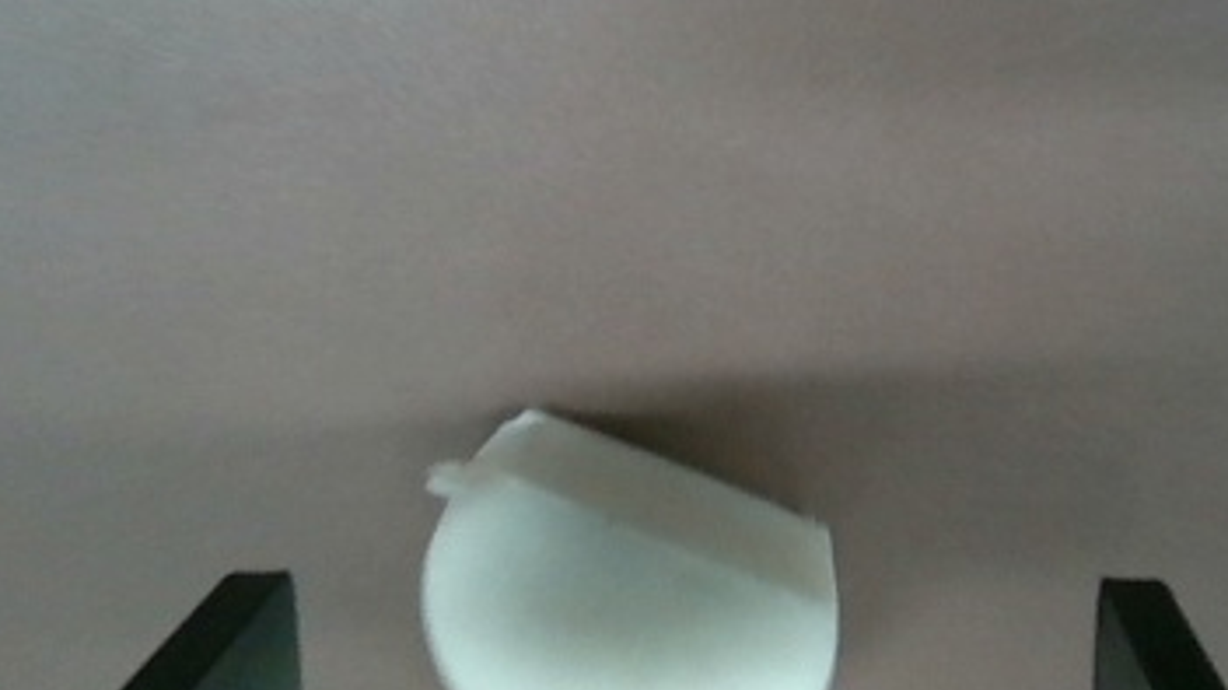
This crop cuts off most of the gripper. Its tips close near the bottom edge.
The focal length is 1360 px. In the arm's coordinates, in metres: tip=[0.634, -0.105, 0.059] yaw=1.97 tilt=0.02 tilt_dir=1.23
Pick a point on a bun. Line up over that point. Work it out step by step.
Bun: at (634, 660)
Going straight down, the gripper lands at: (711, 507)
Offset right in the picture ≈ -0.012 m
Offset up in the picture ≈ -0.019 m
Picture right, in the arm's axes = (cos(yaw), sin(yaw)) = (cos(1.97), sin(1.97)) = (-0.389, 0.921)
Picture up, in the arm's axes = (-sin(yaw), cos(yaw)) = (-0.921, -0.389)
Move = offset right * picture right + offset up * picture up = -0.012 * (-0.389, 0.921) + (-0.019) * (-0.921, -0.389) = (0.022, -0.004) m
Goal = tip + move = (0.634, -0.105) + (0.022, -0.004) = (0.656, -0.109) m
Distance to move = sqrt(0.022^2 + (-0.004)^2) = 0.022 m
Lined up before the move (within 0.02 m)? 0.022 >= 0.02, so no
